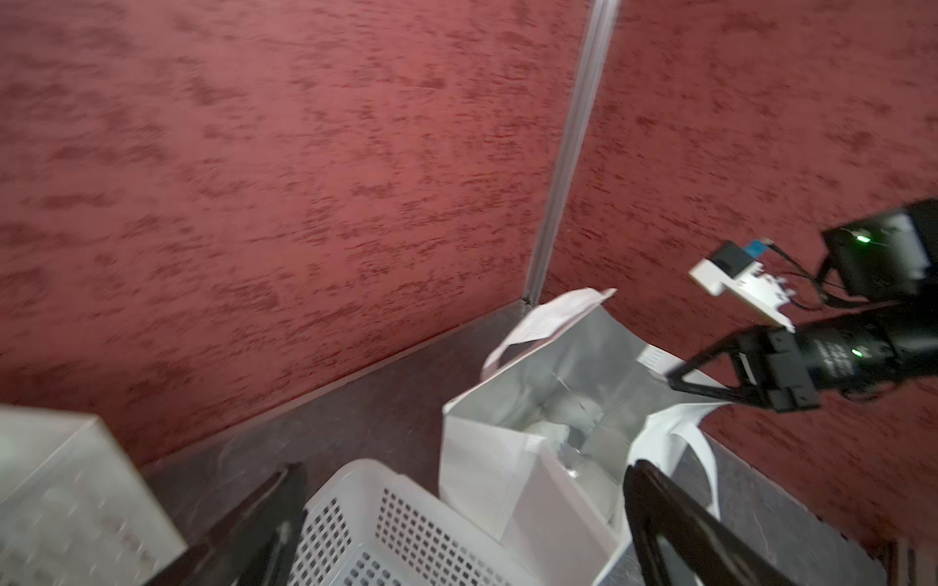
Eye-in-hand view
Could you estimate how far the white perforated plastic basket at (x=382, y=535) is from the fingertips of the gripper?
Around 39.6 centimetres to the white perforated plastic basket at (x=382, y=535).
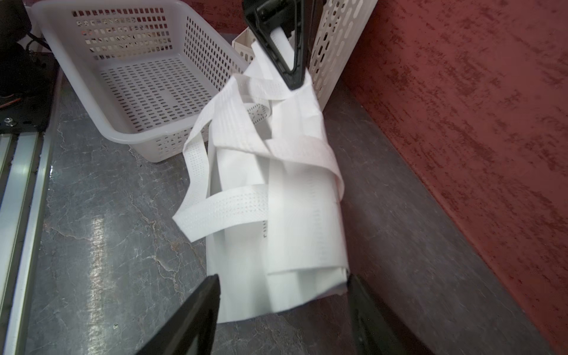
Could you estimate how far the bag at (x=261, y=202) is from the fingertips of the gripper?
Around 4.9 centimetres to the bag.
